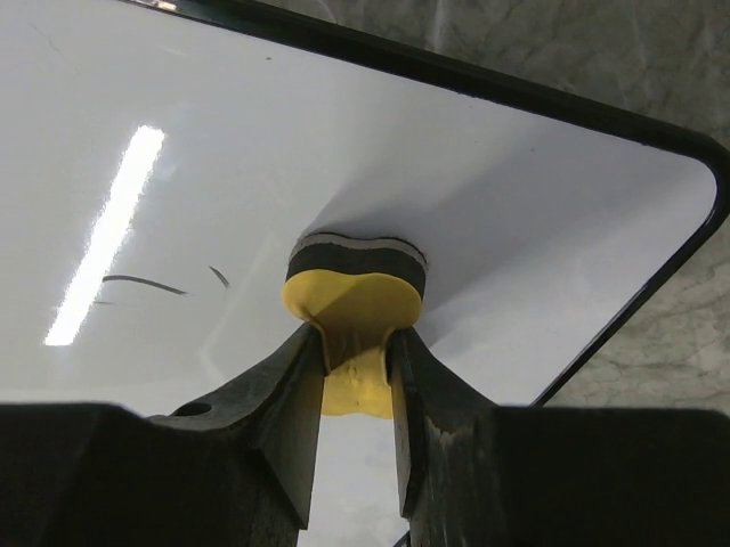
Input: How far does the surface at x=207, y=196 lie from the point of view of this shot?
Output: 13.5 cm from the camera.
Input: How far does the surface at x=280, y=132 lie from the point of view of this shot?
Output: 12.2 cm from the camera.
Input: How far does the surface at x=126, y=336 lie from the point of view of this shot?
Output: 19.0 cm from the camera.
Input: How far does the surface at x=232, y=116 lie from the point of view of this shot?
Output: 11.7 cm from the camera.
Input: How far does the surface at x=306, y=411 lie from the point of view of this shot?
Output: 10.2 cm from the camera.
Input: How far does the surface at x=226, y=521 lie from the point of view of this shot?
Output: 5.8 cm from the camera.
